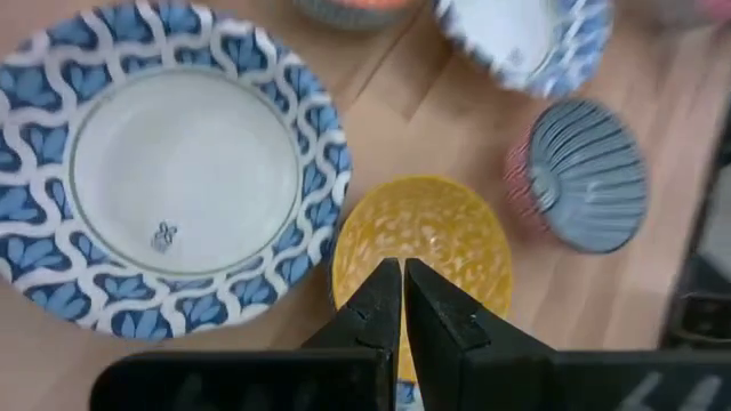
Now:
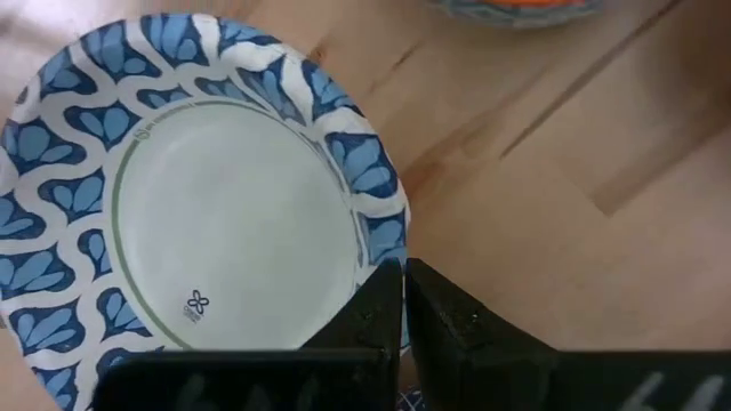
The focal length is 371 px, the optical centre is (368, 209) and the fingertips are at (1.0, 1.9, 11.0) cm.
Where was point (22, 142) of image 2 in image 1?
[21, 81]
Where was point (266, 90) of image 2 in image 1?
[240, 53]
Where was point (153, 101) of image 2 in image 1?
[130, 66]
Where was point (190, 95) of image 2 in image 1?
[162, 63]
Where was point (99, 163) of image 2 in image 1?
[67, 118]
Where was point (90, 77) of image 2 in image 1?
[97, 35]
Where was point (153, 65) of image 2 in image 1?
[151, 33]
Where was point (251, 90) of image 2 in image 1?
[224, 55]
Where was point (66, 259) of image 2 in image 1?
[37, 199]
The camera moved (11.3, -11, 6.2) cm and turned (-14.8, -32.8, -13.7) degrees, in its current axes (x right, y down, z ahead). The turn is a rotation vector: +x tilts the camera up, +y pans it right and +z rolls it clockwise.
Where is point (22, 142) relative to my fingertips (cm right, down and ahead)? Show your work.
Same point in image 1: (21, 81)
Lens distortion: small
With the camera's turn undone = (21, 81) rotated by (14.8, 32.8, 13.7) degrees = (321, -35)
Disparity in x = 321 - 22 = 299 px
Pixels from centre = 321 - 368 = -47 px
Depth = (focal length * move right - pixels from centre * move ahead) / disparity = (371 * 11.3 - (-47) * 6.2) / 299 = (4192.3 - (-291.4)) / 299 = 4483.7 / 299 = 15.0 cm
Right of the camera ~ -14.2 cm
Down from the camera ~ -2.7 cm
From the fingertips = (right, down, depth) - fingertips = (-14.2, -2.7, 15.0) - (1.0, 1.9, 11.0) = (-15.2, -4.6, 4.0) cm
Would closing now pinch that exact spot? no
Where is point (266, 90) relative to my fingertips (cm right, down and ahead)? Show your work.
Same point in image 1: (240, 53)
Lens distortion: small
With the camera's turn undone = (240, 53) rotated by (14.8, 32.8, 13.7) degrees = (517, -82)
Disparity in x = 517 - 266 = 251 px
Pixels from centre = 517 - 368 = 149 px
Depth = (focal length * move right - pixels from centre * move ahead) / disparity = (371 * 11.3 - 149 * 6.2) / 251 = (4192.3 - 923.8) / 251 = 3268.5 / 251 = 13.0 cm
Right of the camera = (x - centre x) * depth / focal length = (266 - 368) * 13.0 / 371 = -3.6 cm
Down from the camera = (y - centre y) * depth / focal length = (90 - 209) * 13.0 / 371 = -4.2 cm
From the fingertips = (right, down, depth) - fingertips = (-3.6, -4.2, 13.0) - (1.0, 1.9, 11.0) = (-4.6, -6.1, 2.0) cm
Would closing now pinch that exact spot? no
